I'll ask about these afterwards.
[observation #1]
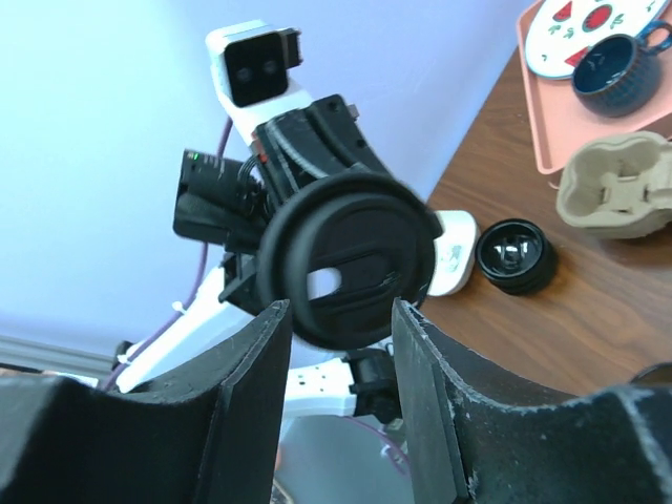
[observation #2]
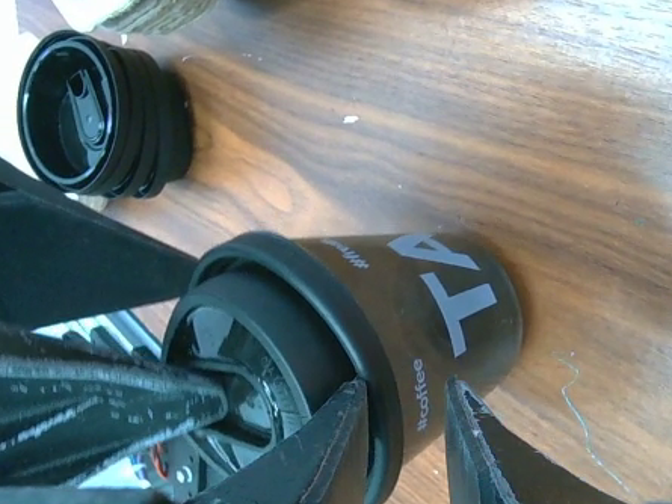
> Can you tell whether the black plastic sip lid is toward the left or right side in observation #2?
left
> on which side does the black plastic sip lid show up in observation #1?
right
